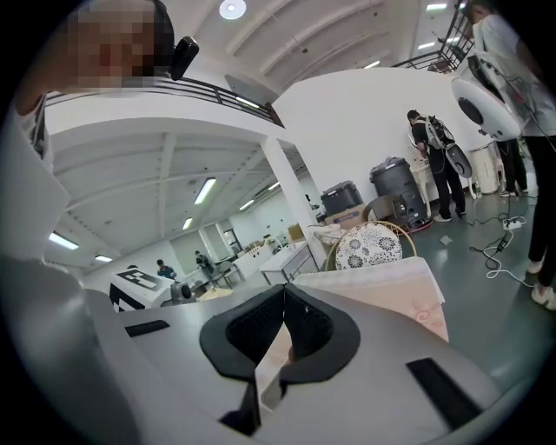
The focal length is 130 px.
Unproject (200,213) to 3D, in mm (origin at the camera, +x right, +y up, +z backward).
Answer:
(-3129, 316, -4496)

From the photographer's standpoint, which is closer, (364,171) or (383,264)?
(383,264)

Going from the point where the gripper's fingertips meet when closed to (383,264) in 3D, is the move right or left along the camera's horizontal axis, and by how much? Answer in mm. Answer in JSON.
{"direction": "right", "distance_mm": 418}

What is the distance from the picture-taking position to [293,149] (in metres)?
2.925

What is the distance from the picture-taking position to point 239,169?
3201 millimetres

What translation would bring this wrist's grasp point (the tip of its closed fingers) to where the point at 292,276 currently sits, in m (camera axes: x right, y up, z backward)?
(0.123, -0.635, -1.462)

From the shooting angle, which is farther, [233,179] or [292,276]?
[233,179]

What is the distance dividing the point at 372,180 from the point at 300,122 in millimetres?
1990

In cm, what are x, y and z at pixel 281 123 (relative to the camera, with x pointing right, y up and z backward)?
(-4.8, 236.2, -274.9)

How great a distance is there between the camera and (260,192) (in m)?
4.864

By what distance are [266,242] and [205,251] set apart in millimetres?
2583

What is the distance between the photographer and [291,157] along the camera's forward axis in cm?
399.4

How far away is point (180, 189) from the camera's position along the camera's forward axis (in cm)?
251.6

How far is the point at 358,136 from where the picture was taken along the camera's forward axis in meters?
1.967

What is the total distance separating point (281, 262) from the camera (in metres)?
1.615

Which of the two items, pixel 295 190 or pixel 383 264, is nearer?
pixel 383 264

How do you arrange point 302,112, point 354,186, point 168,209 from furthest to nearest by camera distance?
point 168,209
point 302,112
point 354,186

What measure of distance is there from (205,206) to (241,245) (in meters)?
1.951

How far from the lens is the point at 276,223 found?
5522mm

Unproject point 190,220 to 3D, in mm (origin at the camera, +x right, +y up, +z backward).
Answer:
(-3164, 48, -3975)

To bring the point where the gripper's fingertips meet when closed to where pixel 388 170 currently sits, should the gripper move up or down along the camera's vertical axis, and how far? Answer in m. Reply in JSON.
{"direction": "up", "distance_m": 0.714}

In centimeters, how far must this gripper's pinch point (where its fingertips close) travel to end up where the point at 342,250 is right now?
83.3

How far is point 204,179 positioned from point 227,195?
142.0cm

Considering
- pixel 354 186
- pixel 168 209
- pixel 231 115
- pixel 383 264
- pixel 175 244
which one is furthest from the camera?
pixel 175 244

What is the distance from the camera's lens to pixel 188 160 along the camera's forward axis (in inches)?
72.75

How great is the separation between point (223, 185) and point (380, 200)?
380.6cm

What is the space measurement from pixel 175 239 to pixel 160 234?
2.116ft
